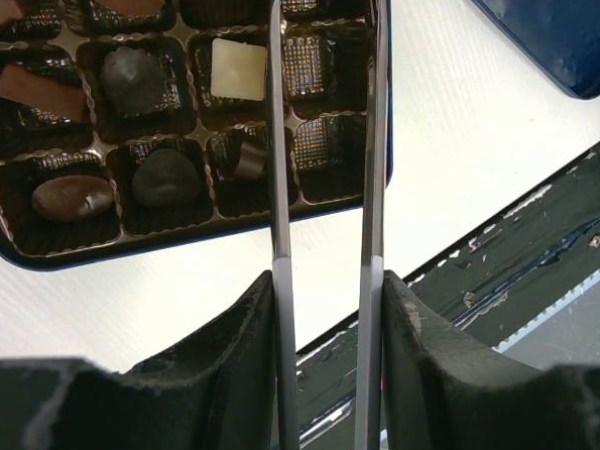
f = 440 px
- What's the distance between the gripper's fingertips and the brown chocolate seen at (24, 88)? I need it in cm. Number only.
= 15.8
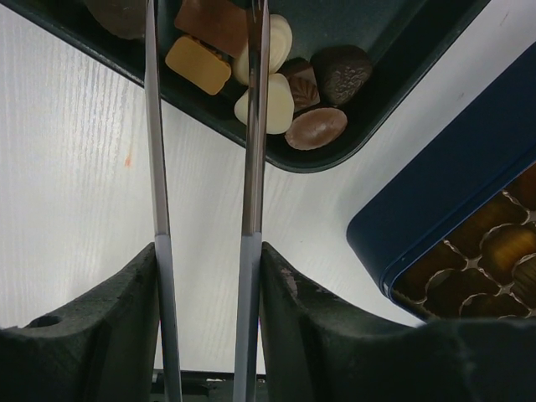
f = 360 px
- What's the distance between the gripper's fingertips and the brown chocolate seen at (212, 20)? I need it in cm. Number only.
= 10.8
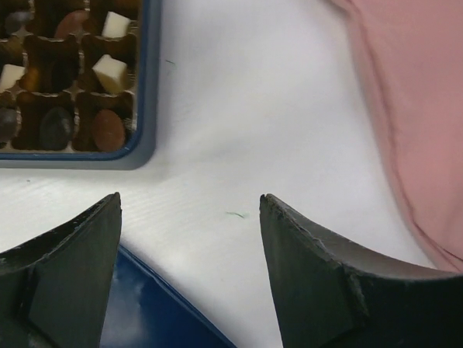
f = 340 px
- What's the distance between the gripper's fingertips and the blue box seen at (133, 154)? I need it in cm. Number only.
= 8.7
